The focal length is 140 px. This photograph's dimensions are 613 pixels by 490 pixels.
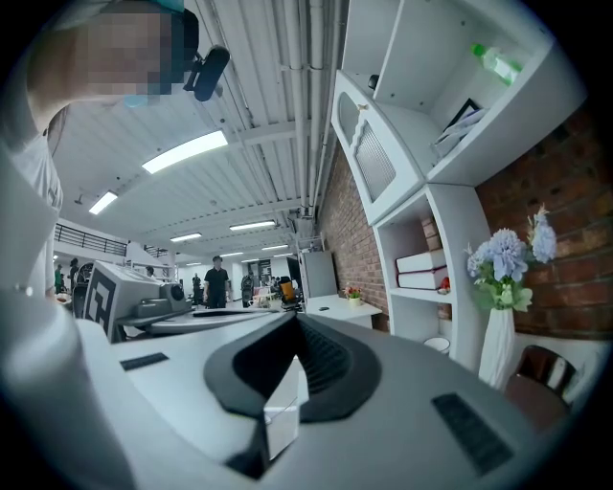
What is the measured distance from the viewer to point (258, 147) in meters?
1.81

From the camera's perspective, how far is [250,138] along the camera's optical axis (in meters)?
1.46

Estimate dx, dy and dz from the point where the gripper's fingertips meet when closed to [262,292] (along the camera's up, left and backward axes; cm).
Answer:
(-128.3, 94.7, -370.8)

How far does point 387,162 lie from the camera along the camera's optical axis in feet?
1.13

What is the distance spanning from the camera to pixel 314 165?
1.81 meters

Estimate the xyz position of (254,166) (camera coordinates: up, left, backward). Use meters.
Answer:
(1.267, 0.703, -2.141)

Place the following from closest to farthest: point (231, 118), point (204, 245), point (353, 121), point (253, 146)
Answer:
point (353, 121) < point (231, 118) < point (253, 146) < point (204, 245)

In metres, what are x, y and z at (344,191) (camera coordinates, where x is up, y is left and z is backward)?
(0.608, -0.544, -1.594)

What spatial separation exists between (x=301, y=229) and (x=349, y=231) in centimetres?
227.6

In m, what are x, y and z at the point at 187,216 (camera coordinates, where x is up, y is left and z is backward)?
(0.704, 2.859, -3.201)

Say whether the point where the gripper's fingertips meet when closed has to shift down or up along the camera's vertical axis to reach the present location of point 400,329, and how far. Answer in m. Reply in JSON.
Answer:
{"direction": "down", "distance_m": 0.257}

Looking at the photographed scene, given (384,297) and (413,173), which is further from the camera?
(384,297)

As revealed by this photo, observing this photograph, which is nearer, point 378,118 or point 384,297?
point 378,118

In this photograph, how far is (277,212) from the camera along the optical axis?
3.66 metres

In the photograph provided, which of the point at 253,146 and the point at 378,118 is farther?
the point at 253,146

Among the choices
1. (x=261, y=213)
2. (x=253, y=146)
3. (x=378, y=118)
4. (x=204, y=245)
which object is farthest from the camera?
(x=204, y=245)

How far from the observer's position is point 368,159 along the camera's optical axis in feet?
1.46

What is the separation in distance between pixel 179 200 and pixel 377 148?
3.55 meters

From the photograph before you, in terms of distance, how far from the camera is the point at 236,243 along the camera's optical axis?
13.218 ft

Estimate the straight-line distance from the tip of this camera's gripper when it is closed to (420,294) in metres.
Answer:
0.40

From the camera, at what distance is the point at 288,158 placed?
2110mm

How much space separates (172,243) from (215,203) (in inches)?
87.86

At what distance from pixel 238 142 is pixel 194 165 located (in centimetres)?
98.2

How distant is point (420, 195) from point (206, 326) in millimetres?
430

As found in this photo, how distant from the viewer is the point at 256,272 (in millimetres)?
4006

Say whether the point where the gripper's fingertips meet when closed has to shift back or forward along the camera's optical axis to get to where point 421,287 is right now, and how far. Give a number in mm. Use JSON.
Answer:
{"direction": "forward", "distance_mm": 223}

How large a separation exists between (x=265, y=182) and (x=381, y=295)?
2.56 metres
